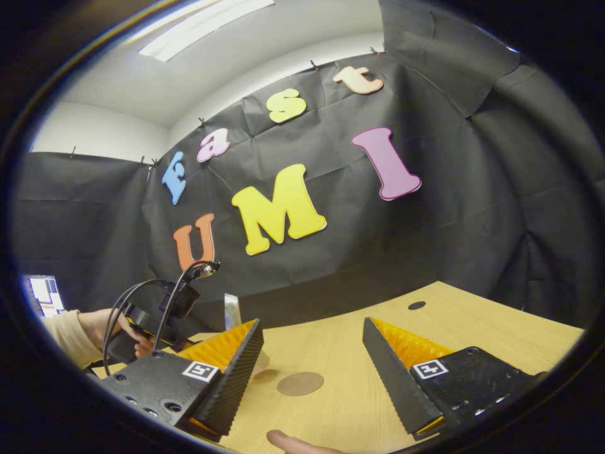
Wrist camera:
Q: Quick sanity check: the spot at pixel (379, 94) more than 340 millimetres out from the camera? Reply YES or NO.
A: YES.
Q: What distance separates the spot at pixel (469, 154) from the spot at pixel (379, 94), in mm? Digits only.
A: 477
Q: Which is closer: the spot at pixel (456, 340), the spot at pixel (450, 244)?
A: spot at pixel (456, 340)
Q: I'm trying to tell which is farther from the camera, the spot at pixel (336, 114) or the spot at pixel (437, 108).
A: spot at pixel (336, 114)
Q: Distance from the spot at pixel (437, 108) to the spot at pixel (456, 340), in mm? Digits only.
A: 877
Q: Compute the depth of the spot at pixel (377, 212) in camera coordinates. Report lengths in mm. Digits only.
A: 615
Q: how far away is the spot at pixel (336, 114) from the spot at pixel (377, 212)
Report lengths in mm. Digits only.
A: 545
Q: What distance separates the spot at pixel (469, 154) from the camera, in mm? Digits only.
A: 490
